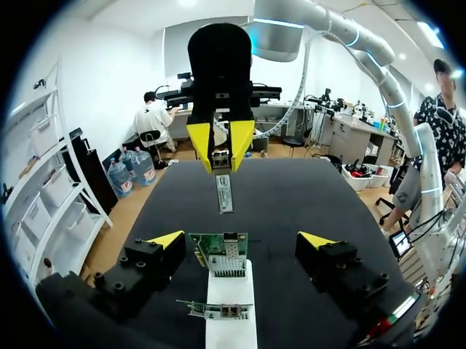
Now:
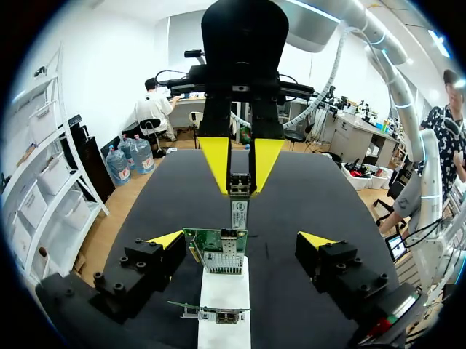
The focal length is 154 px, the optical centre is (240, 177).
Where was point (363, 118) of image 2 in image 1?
[360, 119]
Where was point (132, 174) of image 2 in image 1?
[135, 186]
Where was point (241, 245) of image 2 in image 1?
[243, 247]
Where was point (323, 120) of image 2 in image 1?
[321, 123]
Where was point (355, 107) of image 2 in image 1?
[352, 108]
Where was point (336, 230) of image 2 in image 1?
[337, 231]
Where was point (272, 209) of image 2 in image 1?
[273, 213]
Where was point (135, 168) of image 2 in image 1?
[137, 180]
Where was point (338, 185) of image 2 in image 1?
[337, 187]
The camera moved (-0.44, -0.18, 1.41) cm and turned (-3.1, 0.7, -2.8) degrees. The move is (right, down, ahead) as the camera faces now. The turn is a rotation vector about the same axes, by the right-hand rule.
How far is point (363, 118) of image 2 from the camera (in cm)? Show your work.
In image 1: (360, 119)
Lens distortion: too large to triangulate
Depth by eye ≈ 199.1 cm
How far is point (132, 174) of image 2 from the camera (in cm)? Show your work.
In image 1: (135, 186)
Lens distortion: too large to triangulate
Depth by eye ≈ 166.5 cm
